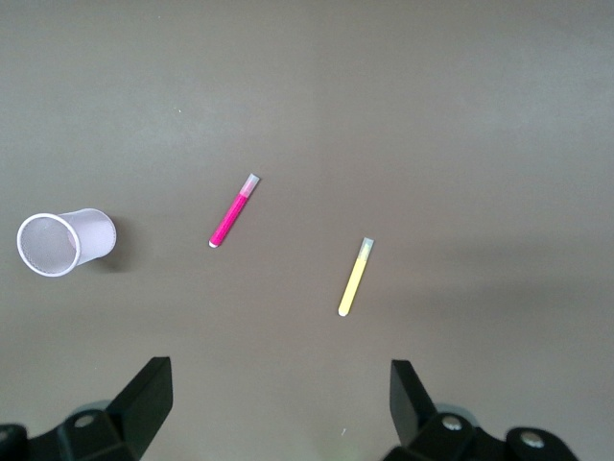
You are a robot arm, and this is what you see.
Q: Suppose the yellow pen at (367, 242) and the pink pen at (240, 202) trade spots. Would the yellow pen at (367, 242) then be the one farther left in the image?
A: Yes
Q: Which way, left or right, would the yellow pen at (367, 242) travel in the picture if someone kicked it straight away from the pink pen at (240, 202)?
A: Right
